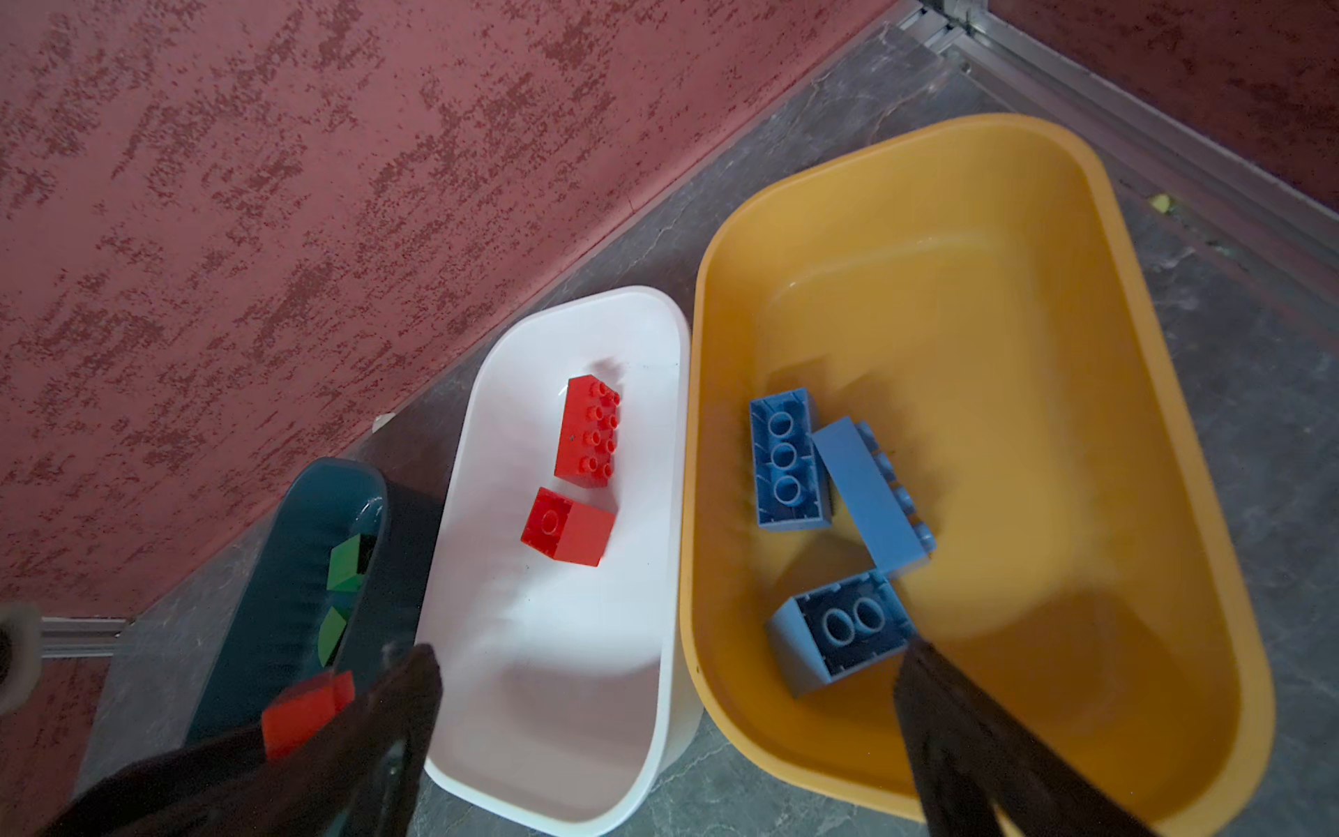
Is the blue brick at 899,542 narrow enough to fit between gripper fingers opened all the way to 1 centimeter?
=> No.
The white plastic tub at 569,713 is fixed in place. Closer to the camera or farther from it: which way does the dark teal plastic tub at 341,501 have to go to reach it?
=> Closer.
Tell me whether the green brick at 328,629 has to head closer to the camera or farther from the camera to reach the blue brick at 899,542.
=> Closer.
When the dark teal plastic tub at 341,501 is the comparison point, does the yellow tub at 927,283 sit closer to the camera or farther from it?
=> Closer.
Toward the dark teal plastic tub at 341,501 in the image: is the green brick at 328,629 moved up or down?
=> Up.
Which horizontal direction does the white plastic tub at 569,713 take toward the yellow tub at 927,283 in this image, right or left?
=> Right.
